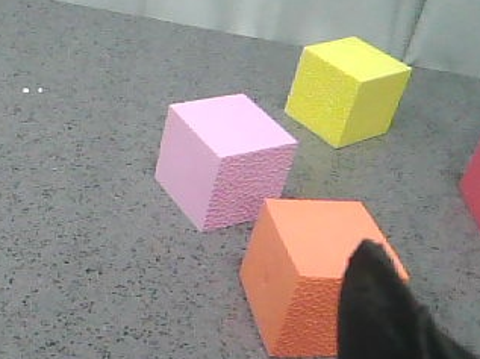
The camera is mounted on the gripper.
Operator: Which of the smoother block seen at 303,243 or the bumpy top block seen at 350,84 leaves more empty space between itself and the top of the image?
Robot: The smoother block.
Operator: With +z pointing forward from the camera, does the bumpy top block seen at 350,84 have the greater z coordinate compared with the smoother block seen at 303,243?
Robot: Yes.
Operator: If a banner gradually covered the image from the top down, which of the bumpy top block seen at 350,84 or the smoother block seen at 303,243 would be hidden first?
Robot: The bumpy top block.
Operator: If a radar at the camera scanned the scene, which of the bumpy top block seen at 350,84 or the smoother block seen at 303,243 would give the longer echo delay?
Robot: The bumpy top block.
